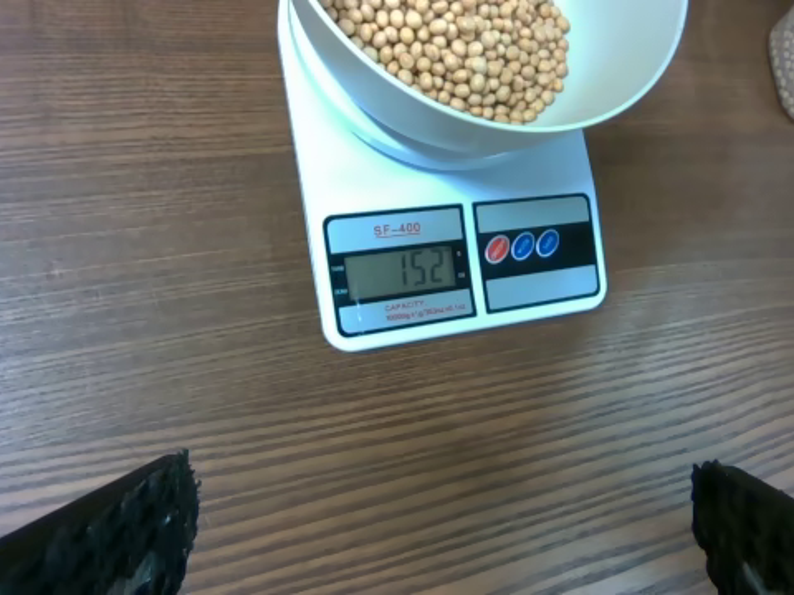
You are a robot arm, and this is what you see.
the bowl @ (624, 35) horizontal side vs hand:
right
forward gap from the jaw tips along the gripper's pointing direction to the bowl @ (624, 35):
20 cm
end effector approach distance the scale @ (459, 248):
18 cm
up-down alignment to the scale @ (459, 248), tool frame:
down: 2 cm
